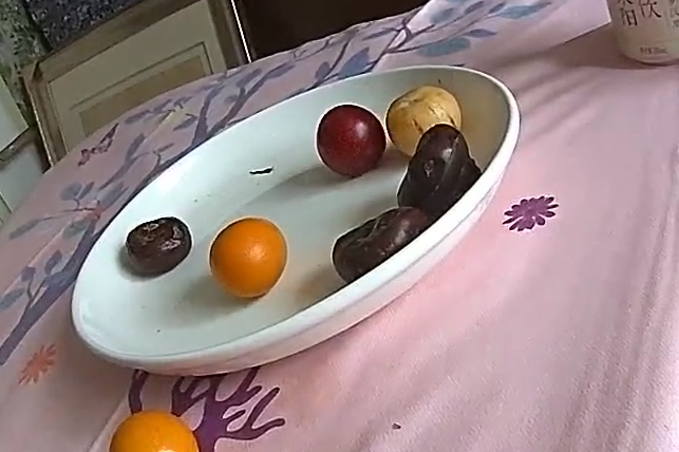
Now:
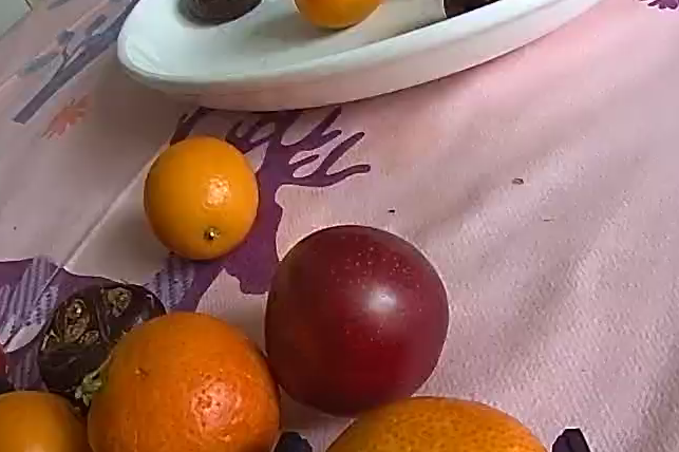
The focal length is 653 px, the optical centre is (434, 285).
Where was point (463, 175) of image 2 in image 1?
[355, 423]
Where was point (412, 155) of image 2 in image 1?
[317, 407]
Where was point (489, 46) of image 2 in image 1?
[373, 303]
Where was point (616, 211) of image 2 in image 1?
[472, 444]
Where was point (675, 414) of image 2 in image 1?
out of view
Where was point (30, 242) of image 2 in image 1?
out of view
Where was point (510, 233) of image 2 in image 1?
out of view
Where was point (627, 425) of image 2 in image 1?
out of view
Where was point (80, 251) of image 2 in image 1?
out of view
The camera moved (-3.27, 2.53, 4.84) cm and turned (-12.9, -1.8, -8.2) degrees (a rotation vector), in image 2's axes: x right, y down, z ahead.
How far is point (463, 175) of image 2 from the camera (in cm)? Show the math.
In image 1: (355, 423)
Lens distortion: small
Corrected for the turn = (355, 423) rotated by (12.9, 1.8, 8.2) degrees = (369, 263)
Disparity in x = 369 - 463 = -94 px
Pixels from centre = 369 - 434 = -65 px
Depth = (focal length · move right - pixels from centre · move ahead) / disparity = (653 · (-3.27) - (-65) · 4.84) / (-94) = (-2135.31 - (-314.6)) / (-94) = -1820.71 / (-94) = 19.4 cm
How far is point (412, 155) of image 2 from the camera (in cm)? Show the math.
In image 1: (317, 407)
Lens distortion: small
Corrected for the turn = (317, 407) rotated by (12.9, 1.8, 8.2) degrees = (334, 243)
Disparity in y = 243 - 155 = 88 px
Pixels from centre = 243 - 285 = -42 px
Depth = (focal length · move down - pixels from centre · move ahead) / disparity = (653 · 2.53 - (-42) · 4.84) / 88 = (1652.09 - (-203.28)) / 88 = 1855.37 / 88 = 21.1 cm
